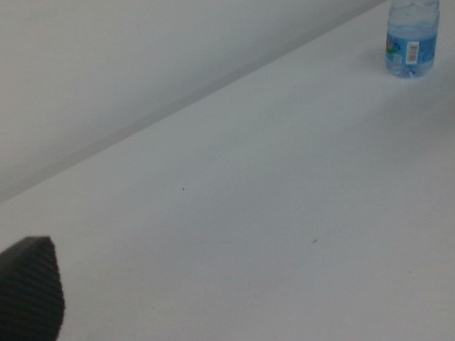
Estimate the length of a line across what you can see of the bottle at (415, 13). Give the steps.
Real span ≈ 6.0 cm
Endpoints: (390, 11), (437, 15)
Span in pixels = √((437 − 390)² + (15 − 11)²) = 47 px
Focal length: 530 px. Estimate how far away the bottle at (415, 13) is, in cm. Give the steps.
Depth = focal length × real span / span in pixels = 530 × 6.0 / 47 = 67.7 cm
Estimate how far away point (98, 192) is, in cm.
62.3
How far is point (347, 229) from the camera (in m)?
0.53
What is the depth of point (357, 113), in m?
0.67
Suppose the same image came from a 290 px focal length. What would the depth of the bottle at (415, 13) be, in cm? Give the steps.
Depth = focal length × real span / span in pixels = 290 × 6.0 / 47 = 37.0 cm
